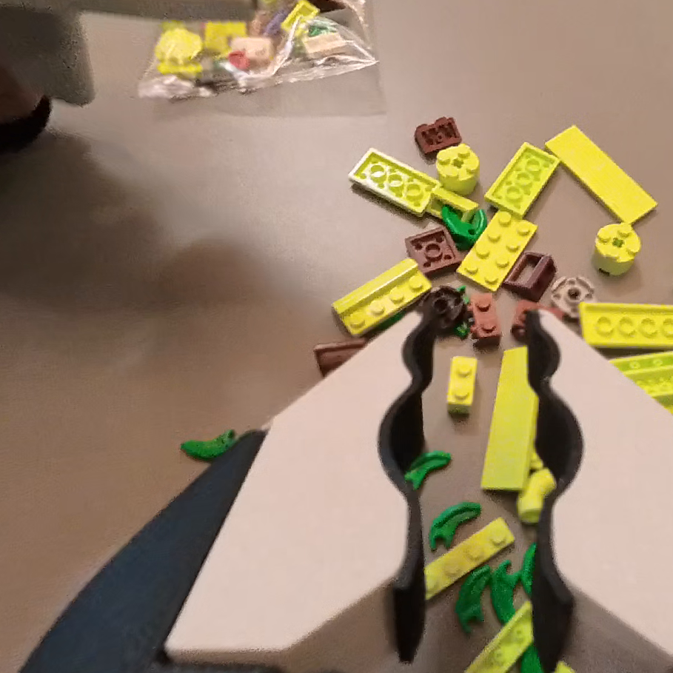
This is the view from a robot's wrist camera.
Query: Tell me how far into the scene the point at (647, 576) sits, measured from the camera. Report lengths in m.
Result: Depth: 0.063 m.
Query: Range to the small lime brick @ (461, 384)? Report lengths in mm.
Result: The depth is 186 mm.
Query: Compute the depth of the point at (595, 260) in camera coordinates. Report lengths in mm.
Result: It's about 201 mm away.
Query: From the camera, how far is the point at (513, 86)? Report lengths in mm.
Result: Roughly 245 mm from the viewpoint.
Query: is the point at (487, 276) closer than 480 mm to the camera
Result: yes
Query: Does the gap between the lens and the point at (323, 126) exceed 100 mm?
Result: yes
